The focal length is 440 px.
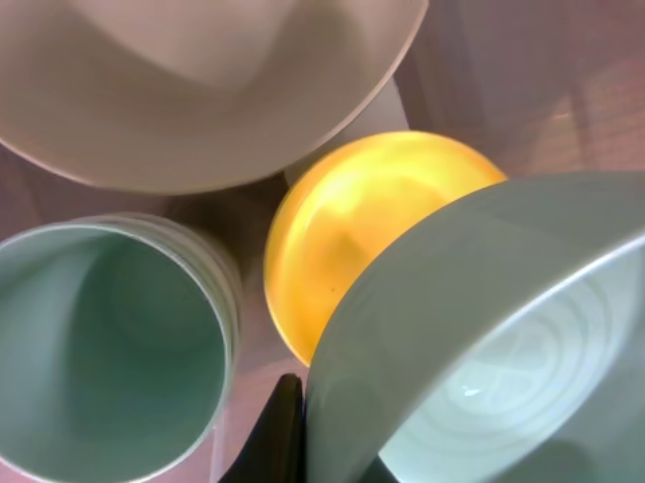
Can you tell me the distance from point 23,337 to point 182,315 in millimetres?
69

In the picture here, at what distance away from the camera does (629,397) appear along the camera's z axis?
0.435 feet

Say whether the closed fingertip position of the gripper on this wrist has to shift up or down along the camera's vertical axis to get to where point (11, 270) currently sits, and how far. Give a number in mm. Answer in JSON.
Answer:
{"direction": "up", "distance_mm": 25}

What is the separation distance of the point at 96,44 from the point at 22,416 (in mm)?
161

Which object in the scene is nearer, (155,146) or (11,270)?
(11,270)

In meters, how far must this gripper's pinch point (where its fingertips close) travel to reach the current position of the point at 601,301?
0.08

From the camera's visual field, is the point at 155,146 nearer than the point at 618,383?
No

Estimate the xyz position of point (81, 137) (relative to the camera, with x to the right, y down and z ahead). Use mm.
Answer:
(-100, -43, 178)

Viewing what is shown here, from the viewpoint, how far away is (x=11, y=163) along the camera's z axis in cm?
22.9

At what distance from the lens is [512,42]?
0.777 feet

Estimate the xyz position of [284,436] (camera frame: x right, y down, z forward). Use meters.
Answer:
(-0.006, 0.030, 0.066)

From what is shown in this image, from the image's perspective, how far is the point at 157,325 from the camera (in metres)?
0.20

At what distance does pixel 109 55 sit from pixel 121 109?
26 millimetres

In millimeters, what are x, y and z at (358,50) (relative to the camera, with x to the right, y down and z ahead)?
(15, -82, 187)

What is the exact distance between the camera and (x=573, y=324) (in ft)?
0.40

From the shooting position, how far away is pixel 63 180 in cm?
23.1

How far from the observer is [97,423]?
14.4 cm

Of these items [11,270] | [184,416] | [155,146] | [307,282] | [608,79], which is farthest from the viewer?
[608,79]

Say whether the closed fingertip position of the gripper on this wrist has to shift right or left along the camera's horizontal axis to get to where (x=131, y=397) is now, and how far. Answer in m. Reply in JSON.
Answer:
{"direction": "left", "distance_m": 0.070}

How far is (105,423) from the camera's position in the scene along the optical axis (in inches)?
5.74

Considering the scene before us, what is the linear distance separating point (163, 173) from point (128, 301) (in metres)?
0.06

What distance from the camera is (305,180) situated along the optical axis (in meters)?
0.20

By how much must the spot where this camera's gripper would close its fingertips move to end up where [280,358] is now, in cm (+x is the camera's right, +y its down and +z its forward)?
(-2.1, 3.3, 15.4)

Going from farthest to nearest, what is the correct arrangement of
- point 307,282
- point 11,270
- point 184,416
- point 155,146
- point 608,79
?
point 608,79 > point 307,282 > point 155,146 > point 184,416 > point 11,270

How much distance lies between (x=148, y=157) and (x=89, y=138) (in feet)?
0.08
